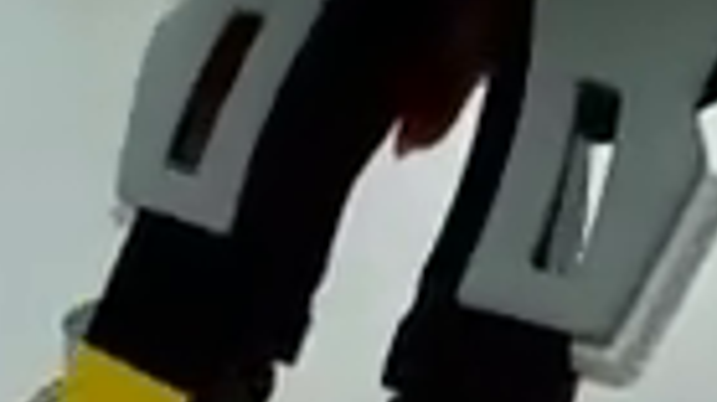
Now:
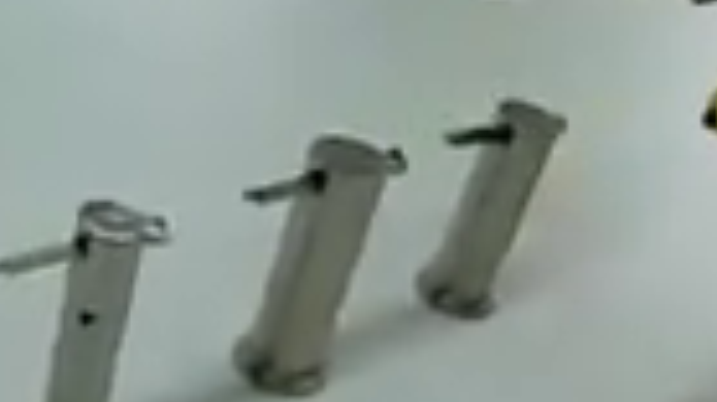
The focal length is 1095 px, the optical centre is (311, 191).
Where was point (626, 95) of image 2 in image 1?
hidden
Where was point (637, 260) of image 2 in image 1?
hidden
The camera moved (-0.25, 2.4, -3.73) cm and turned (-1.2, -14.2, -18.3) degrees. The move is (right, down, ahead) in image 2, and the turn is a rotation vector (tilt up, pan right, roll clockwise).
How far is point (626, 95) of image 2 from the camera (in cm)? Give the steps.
Same point in image 1: hidden, so can't triangulate
Depth by eye ≈ 54.8 cm
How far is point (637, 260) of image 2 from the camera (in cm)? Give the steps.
Same point in image 1: hidden, so can't triangulate
Depth by eye ≈ 39.4 cm
